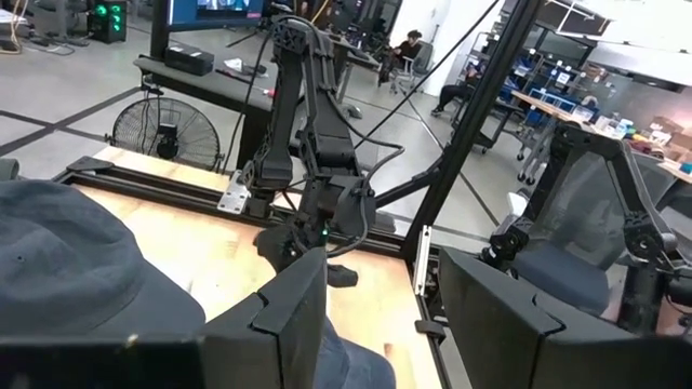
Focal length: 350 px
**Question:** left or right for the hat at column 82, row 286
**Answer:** Left.

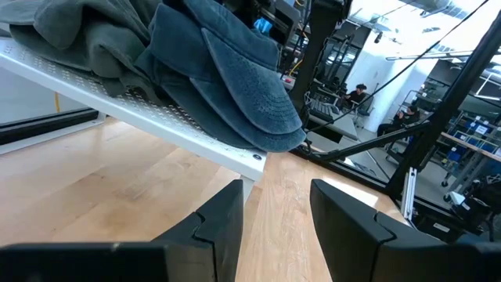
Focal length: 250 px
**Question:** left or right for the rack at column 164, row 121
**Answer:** Left.

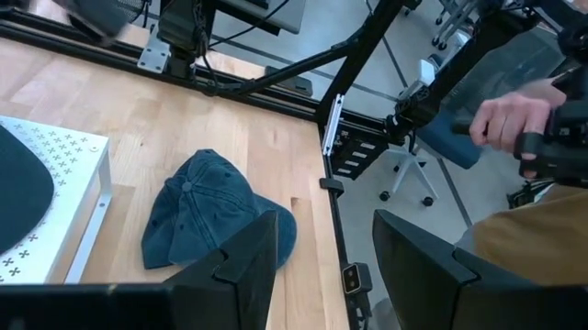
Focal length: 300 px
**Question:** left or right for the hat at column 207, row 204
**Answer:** Left.

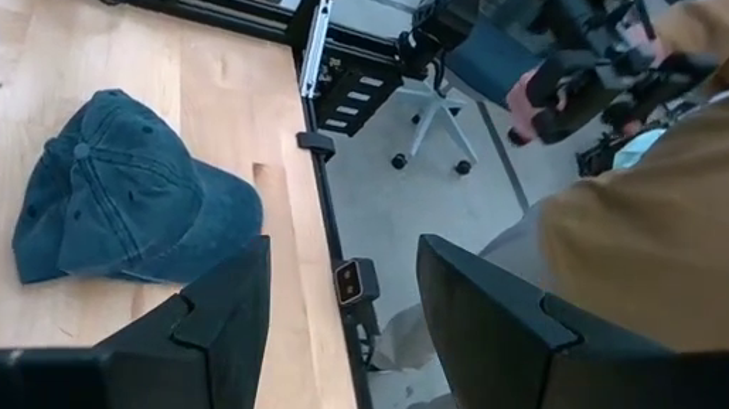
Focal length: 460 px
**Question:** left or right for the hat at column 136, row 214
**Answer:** Left.

